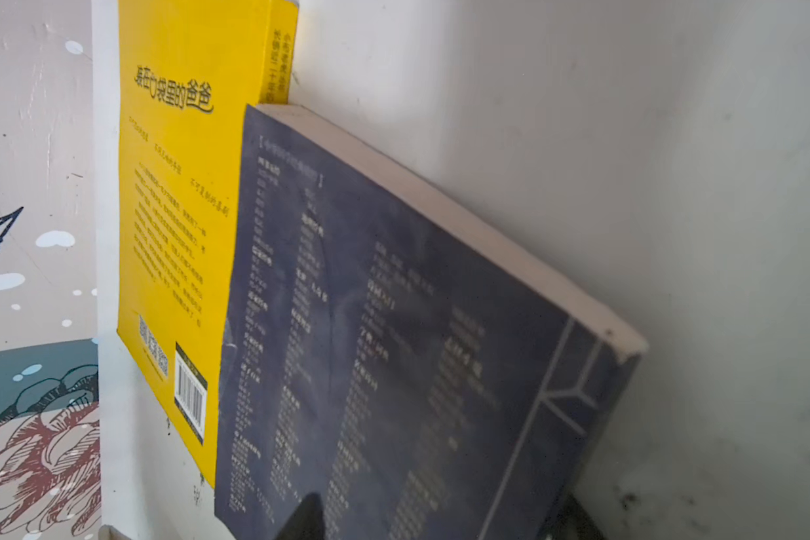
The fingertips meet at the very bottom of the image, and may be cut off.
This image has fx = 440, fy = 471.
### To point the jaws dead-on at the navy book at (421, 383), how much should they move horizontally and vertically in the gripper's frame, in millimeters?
left 4 millimeters; up 22 millimeters

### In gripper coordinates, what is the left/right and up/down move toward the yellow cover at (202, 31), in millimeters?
left 90 millimeters; up 87 millimeters

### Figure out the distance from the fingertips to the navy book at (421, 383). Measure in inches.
1.0 inches

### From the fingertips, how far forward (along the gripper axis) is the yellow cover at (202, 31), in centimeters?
12.2 centimeters

